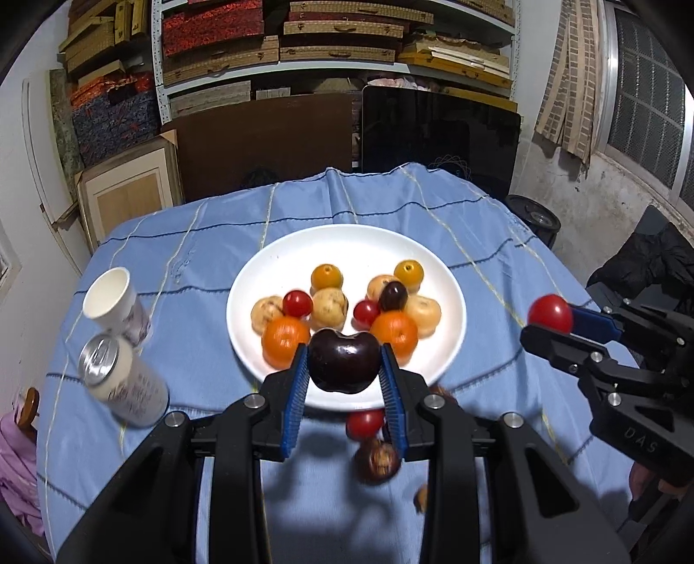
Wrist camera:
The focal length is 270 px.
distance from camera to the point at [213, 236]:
16.3 inches
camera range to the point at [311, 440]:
8.0 inches
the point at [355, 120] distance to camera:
42.9 inches
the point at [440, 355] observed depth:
9.4 inches
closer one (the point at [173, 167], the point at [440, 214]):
the point at [440, 214]
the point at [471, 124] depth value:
43.1 inches
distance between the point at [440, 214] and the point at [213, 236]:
16.2 inches
